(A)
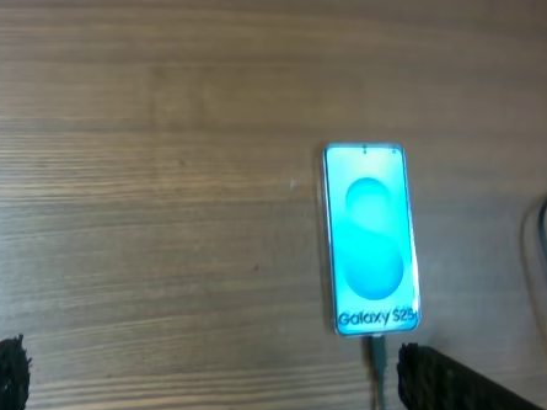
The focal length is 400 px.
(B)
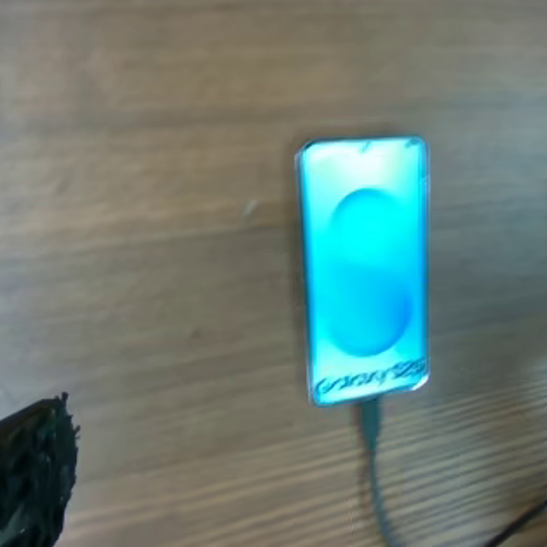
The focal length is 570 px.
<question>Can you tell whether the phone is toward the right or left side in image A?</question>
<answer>right</answer>
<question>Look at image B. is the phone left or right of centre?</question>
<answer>right</answer>
